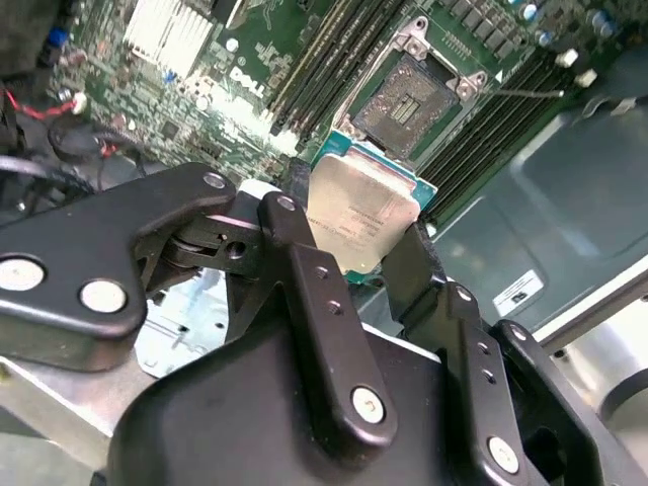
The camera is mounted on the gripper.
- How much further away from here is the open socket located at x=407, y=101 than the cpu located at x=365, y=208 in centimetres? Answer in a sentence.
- Behind the cpu located at x=365, y=208, at a greater camera distance, sits the open socket located at x=407, y=101, by 13.7 cm.
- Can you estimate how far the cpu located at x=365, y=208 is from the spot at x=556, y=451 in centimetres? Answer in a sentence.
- distance from the spot at x=556, y=451 to the cpu located at x=365, y=208 is roughly 9.0 cm
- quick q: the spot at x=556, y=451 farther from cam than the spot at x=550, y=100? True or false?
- False
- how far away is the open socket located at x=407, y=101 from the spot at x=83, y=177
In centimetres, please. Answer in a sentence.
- A straight line from the spot at x=83, y=177 to the open socket located at x=407, y=101 would be 24.7 cm long.
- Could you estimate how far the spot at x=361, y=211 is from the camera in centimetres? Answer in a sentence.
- The image puts the spot at x=361, y=211 at a depth of 14.6 cm.
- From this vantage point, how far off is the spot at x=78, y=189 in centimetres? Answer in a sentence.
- The spot at x=78, y=189 appears at a camera distance of 26.4 cm.
